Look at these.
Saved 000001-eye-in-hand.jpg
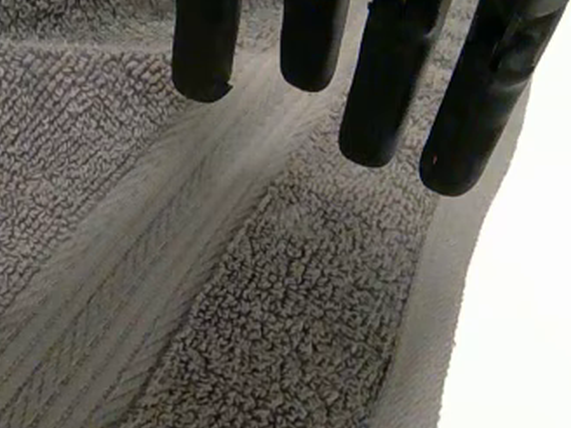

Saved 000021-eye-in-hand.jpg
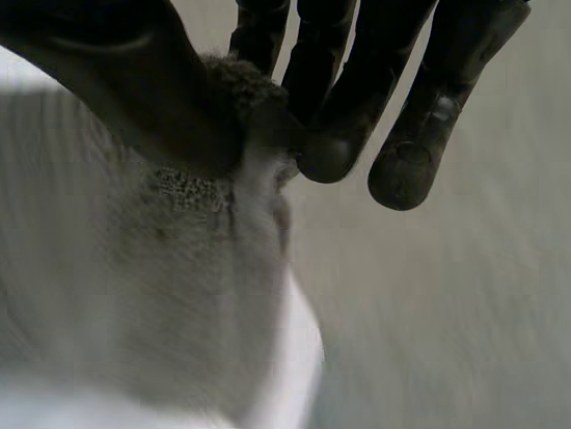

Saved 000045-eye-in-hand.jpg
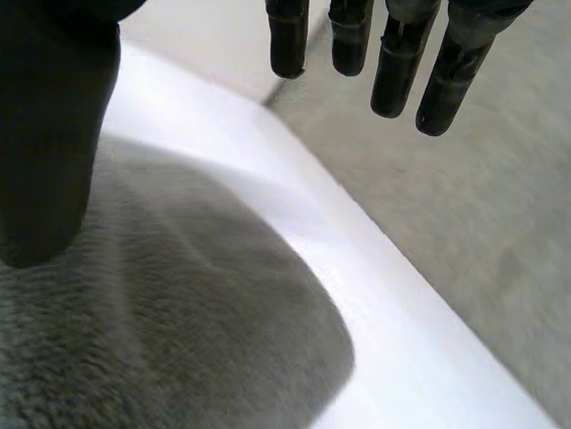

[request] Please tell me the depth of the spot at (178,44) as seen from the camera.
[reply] 71 cm.
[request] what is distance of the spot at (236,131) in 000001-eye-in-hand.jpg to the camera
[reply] 23 cm.
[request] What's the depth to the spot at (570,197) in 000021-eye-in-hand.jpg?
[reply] 52 cm.
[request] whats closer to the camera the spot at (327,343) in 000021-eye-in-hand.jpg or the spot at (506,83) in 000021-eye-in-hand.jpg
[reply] The spot at (506,83) in 000021-eye-in-hand.jpg.
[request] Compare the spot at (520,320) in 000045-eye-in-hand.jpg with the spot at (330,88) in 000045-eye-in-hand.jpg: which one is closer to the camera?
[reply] The spot at (520,320) in 000045-eye-in-hand.jpg.
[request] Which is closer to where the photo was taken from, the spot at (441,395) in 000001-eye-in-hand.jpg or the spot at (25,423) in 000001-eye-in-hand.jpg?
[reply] The spot at (25,423) in 000001-eye-in-hand.jpg.
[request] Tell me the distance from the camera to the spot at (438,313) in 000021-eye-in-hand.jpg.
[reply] 60 cm.
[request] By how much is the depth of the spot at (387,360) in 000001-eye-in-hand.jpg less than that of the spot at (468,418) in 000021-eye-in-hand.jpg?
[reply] 45 cm.
